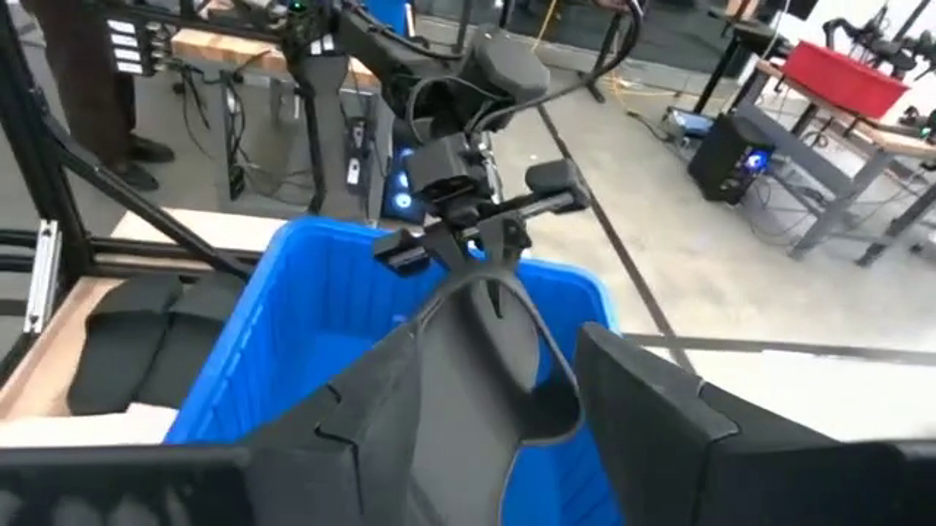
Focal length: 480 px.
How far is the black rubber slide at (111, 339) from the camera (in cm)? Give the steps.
True size ≈ 9.4 cm
Endpoints: (87, 330), (152, 356)
Size in the image = √((152 - 87)² + (356 - 330)²) = 70 px
Distance = focal length · true size / size in the image = 480 · 9.4 / 70 = 64.5 cm
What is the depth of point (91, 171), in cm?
61.2
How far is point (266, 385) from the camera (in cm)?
55.3
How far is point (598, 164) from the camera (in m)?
3.415
